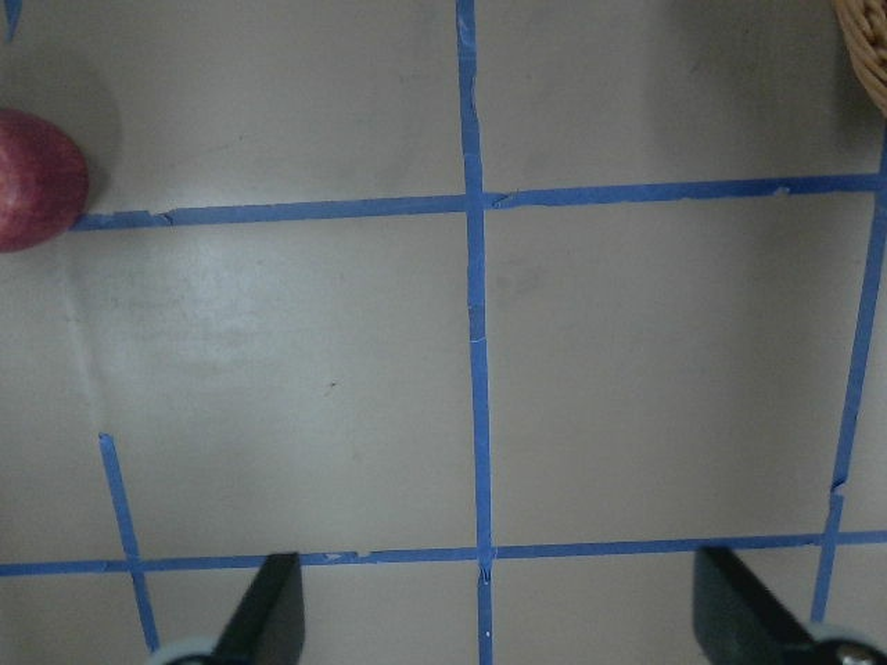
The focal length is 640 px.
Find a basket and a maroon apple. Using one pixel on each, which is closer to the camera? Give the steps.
Basket: at (864, 27), depth ≈ 27.8 cm
Maroon apple: at (45, 179), depth ≈ 32.7 cm
Comparison: 27.8 < 32.7
Closer: basket
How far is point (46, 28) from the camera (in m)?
0.345
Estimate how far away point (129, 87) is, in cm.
35.4
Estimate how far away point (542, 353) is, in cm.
40.0
